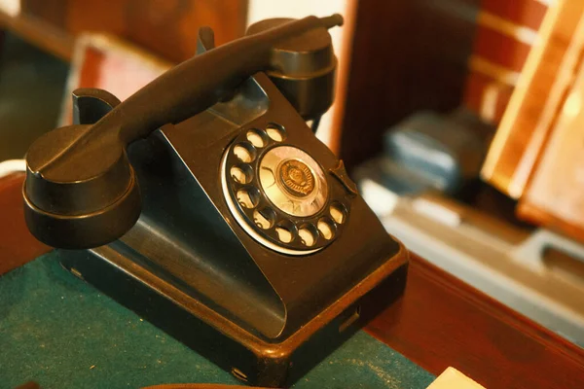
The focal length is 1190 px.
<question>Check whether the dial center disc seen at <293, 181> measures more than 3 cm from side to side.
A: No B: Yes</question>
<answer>B</answer>
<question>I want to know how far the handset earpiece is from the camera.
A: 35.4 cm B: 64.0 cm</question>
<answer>B</answer>
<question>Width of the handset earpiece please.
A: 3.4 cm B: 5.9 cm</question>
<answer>B</answer>
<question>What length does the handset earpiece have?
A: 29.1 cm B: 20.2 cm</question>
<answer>B</answer>
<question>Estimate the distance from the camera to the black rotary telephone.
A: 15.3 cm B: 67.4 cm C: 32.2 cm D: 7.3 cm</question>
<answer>B</answer>
